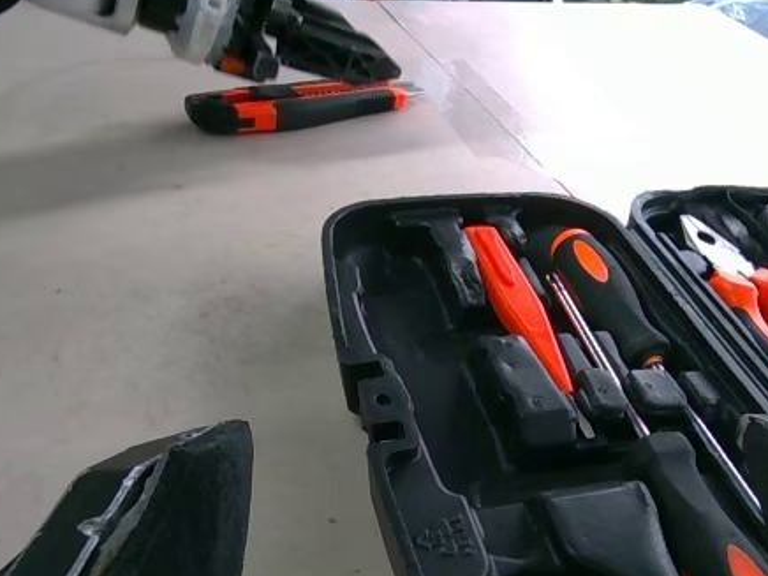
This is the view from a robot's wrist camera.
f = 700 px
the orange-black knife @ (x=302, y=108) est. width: 2.7 cm
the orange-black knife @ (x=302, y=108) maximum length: 14.3 cm
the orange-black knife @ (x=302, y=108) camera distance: 41.5 cm
